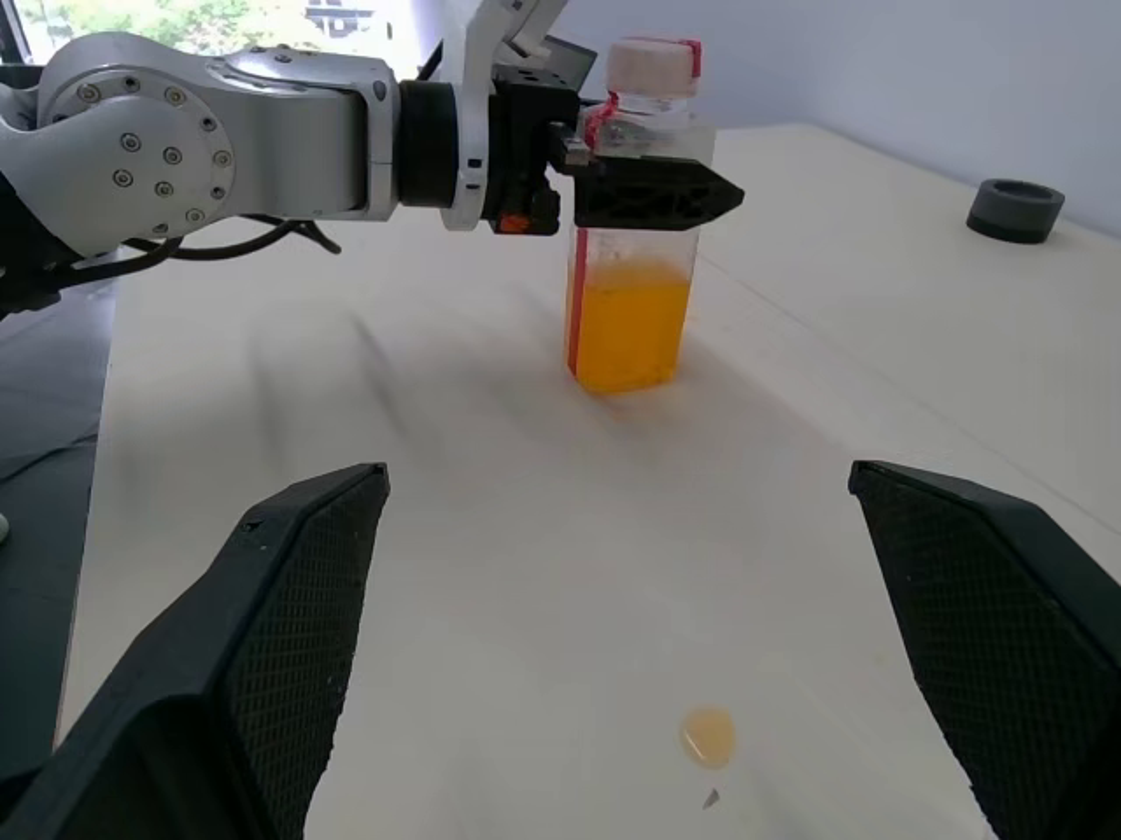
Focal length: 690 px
Give me the width of the small orange drop near column 708, row 735, please. In centimetres, please.
1.5
depth of the small orange drop near column 708, row 735
In centimetres, please.
20.1
